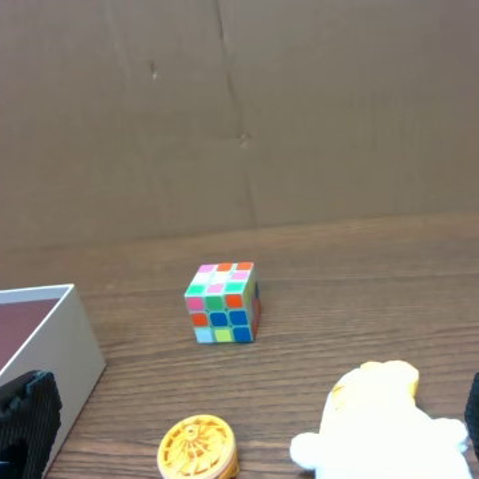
If the white duck toy were knocked straight sideways toward the closer of the photo's left and right edges, which edge would it head for, right or left?
right

To wedge a folded napkin into the gap between the white duck toy and the yellow disc, which side of the yellow disc should it go against, from the camera's view: right or left?
right

If a fog effect that thickens with distance were added to this image, which of the white duck toy or the colour-tiled puzzle cube at [221, 297] would look more washed out?
the colour-tiled puzzle cube

Using a camera frame where z increases straight out from the lens, is the z value of the colour-tiled puzzle cube at [221, 297] smaller than that of the white duck toy?
no

